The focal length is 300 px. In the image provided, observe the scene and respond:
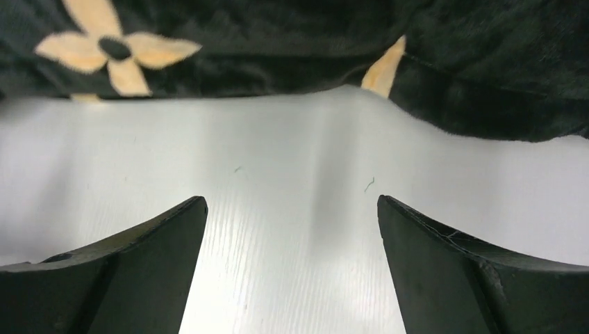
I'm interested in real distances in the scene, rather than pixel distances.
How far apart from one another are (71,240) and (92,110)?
144 mm

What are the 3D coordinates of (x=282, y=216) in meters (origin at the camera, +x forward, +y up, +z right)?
(0.303, -0.048, -0.011)

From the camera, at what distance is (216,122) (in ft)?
1.069

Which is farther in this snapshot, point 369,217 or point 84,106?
point 84,106

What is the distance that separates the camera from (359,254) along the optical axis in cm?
29.1

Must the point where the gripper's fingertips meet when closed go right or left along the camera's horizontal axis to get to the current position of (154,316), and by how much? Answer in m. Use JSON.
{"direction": "left", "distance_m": 0.043}

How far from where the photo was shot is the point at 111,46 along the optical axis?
24.9cm

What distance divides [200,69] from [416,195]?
0.235m

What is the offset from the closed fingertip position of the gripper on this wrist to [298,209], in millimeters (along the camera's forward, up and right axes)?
(154, -24, 7)

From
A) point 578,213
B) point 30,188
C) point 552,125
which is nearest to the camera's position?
point 552,125

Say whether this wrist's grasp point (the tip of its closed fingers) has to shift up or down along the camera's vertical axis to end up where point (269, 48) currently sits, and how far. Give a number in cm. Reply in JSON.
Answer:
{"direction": "up", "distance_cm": 11.0}

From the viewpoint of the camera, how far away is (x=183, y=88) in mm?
273

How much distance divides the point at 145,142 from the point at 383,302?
0.296 metres

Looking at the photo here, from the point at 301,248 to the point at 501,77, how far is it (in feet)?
0.707

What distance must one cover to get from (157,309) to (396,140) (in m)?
0.268

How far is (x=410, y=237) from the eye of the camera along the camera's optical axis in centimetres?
10.7

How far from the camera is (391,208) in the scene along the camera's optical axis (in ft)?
0.428

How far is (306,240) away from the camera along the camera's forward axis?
0.976ft

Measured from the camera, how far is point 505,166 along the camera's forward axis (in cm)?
29.3

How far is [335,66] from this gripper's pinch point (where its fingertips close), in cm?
14.8

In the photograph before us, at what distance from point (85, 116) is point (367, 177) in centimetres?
32.1

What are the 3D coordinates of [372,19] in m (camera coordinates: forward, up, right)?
(0.205, 0.101, 0.055)

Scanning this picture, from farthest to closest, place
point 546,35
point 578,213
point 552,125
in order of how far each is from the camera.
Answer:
1. point 578,213
2. point 552,125
3. point 546,35

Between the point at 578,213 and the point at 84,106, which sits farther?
the point at 84,106

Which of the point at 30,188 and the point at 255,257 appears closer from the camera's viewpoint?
the point at 255,257

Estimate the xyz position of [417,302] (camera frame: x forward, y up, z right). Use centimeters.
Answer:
(10.3, -4.6, 4.3)

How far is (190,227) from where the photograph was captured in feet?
0.419
